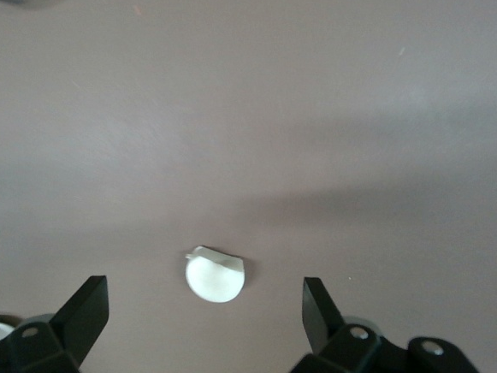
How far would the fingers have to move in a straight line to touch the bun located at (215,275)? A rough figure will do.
About 18 cm straight-line.
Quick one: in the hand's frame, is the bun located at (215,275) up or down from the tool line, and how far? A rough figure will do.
Move 6 cm down.
